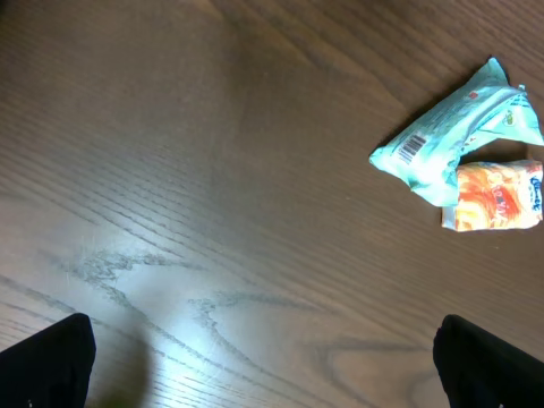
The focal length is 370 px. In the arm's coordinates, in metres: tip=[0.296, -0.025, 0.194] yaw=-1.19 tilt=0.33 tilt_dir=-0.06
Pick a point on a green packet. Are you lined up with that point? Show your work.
Green packet: at (485, 113)
Going straight down, the gripper lands at: (225, 207)
Offset right in the picture ≈ 0.183 m
Offset up in the picture ≈ 0.074 m
Picture right, in the arm's axes = (cos(yaw), sin(yaw)) = (cos(-1.19), sin(-1.19)) = (0.372, -0.928)
Picture up, in the arm's axes = (-sin(yaw), cos(yaw)) = (0.928, 0.372)
Move = offset right × picture right + offset up × picture up = 0.183 × (0.372, -0.928) + 0.074 × (0.928, 0.372) = (0.137, -0.142) m
Goal = tip + move = (0.296, -0.025) + (0.137, -0.142) = (0.433, -0.167) m
Distance to move = √(0.137² + (-0.142)²) = 0.197 m
Lined up (within 0.02 m)? 0.197 ≥ 0.02, so no
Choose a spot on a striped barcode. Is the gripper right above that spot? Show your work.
Striped barcode: at (415, 142)
Going straight down, the gripper lands at: (225, 207)
Offset right in the picture ≈ 0.142 m
Offset up in the picture ≈ 0.054 m
Picture right, in the arm's axes = (cos(yaw), sin(yaw)) = (cos(-1.19), sin(-1.19)) = (0.372, -0.928)
Picture up, in the arm's axes = (-sin(yaw), cos(yaw)) = (0.928, 0.372)
Move = offset right × picture right + offset up × picture up = 0.142 × (0.372, -0.928) + 0.054 × (0.928, 0.372) = (0.103, -0.112) m
Goal = tip + move = (0.296, -0.025) + (0.103, -0.112) = (0.399, -0.137) m
Distance to move = √(0.103² + (-0.112)²) = 0.152 m
Lined up (within 0.02 m)? 0.152 ≥ 0.02, so no
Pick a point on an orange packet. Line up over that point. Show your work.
Orange packet: at (501, 194)
Going straight down, the gripper lands at: (225, 207)
Offset right in the picture ≈ 0.217 m
Offset up in the picture ≈ 0.014 m
Picture right, in the arm's axes = (cos(yaw), sin(yaw)) = (cos(-1.19), sin(-1.19)) = (0.372, -0.928)
Picture up, in the arm's axes = (-sin(yaw), cos(yaw)) = (0.928, 0.372)
Move = offset right × picture right + offset up × picture up = 0.217 × (0.372, -0.928) + 0.014 × (0.928, 0.372) = (0.094, -0.196) m
Goal = tip + move = (0.296, -0.025) + (0.094, -0.196) = (0.390, -0.221) m
Distance to move = √(0.094² + (-0.196)²) = 0.217 m
Lined up already (within 0.02 m)? 0.217 ≥ 0.02, so no
